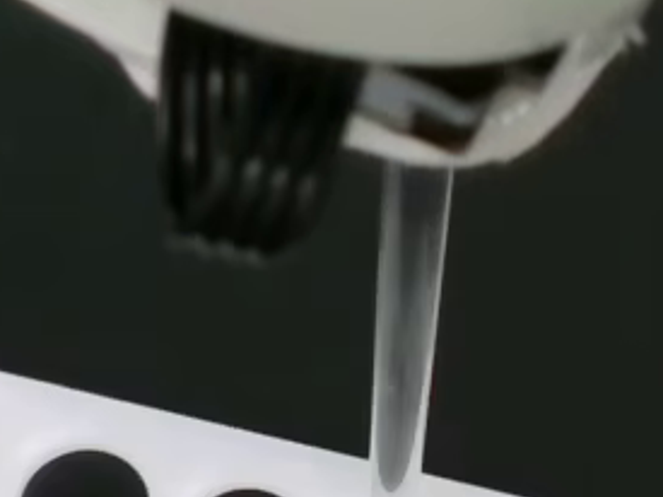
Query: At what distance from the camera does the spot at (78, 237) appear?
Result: 38.8 centimeters
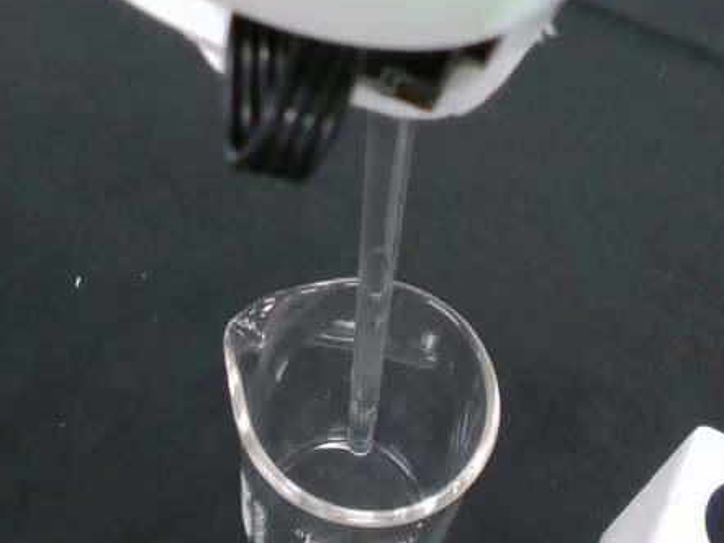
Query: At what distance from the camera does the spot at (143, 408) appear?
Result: 35.0 centimeters
